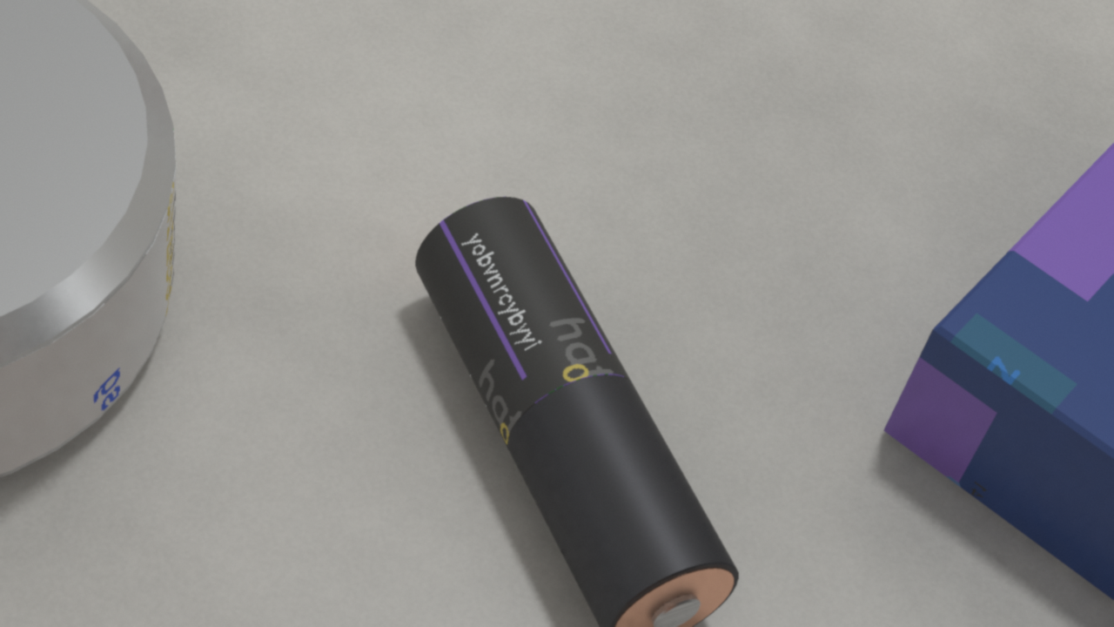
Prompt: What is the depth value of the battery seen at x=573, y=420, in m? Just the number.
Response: 0.31

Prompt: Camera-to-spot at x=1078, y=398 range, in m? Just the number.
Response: 0.31

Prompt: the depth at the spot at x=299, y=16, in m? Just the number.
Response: 0.37

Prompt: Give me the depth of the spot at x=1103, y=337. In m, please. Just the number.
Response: 0.32

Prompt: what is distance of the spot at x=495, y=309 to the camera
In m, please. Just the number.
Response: 0.32

